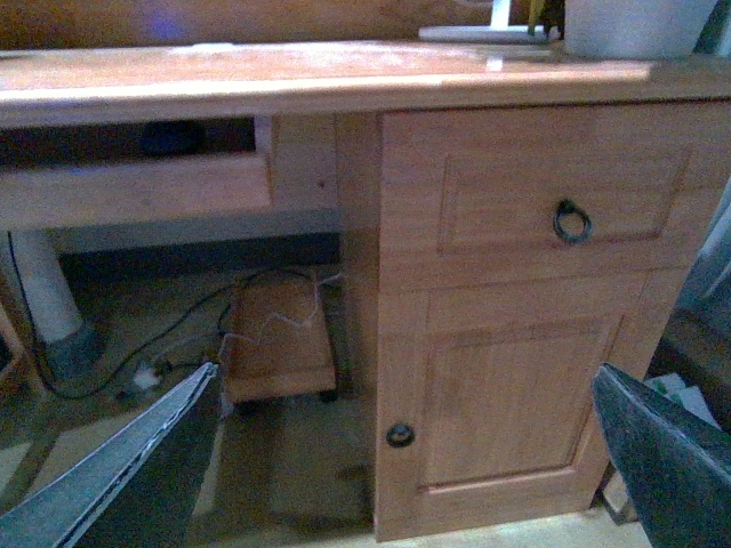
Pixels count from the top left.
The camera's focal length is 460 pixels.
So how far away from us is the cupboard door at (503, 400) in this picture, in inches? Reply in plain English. The cupboard door at (503, 400) lies at roughly 25.5 in from the camera.
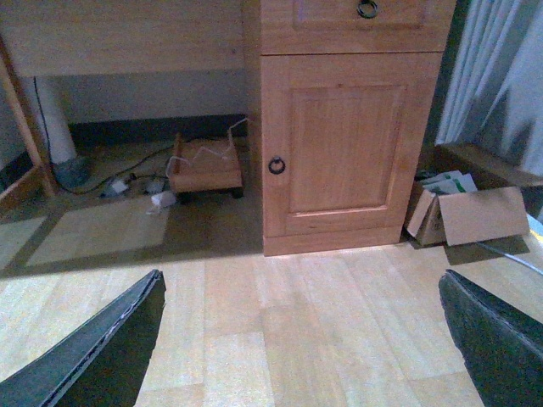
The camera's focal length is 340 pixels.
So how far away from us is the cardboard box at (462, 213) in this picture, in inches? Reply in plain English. The cardboard box at (462, 213) lies at roughly 33.4 in from the camera.
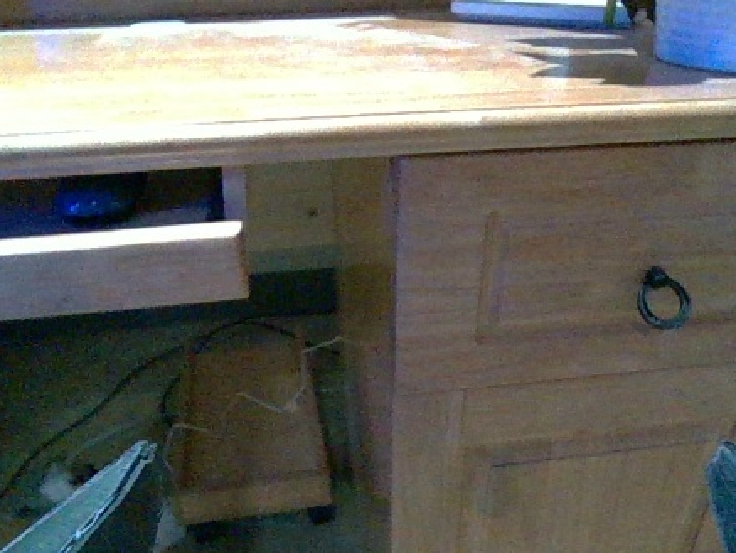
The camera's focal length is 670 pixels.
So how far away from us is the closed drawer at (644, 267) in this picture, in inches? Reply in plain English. The closed drawer at (644, 267) lies at roughly 20.1 in from the camera.
